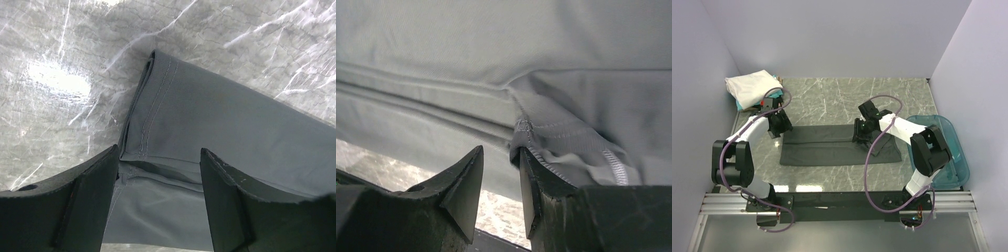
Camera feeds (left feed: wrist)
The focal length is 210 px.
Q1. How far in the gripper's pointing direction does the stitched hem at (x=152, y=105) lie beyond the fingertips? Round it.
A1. About 5 centimetres

